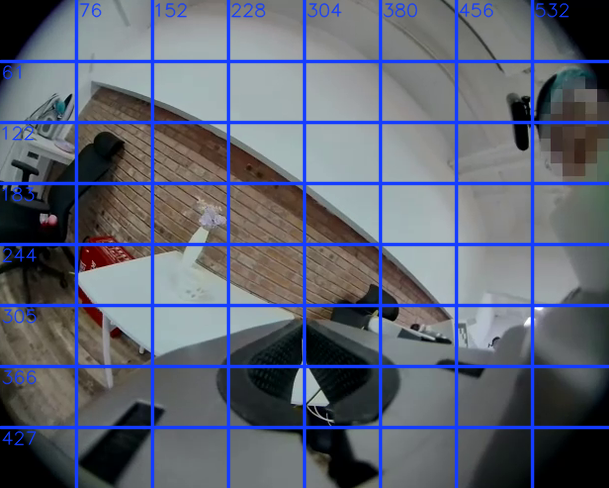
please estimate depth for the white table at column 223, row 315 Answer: 0.513 meters
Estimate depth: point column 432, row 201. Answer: 1.063 meters
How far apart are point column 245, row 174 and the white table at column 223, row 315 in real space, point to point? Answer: 0.751 meters
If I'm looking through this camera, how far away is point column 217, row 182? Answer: 0.763 meters
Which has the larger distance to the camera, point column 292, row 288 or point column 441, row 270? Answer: point column 441, row 270
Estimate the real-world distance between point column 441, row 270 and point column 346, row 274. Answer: 1.085 meters
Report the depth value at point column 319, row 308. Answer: 0.979 meters
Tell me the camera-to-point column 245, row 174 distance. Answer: 0.805 meters
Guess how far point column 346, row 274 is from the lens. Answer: 1.019 meters
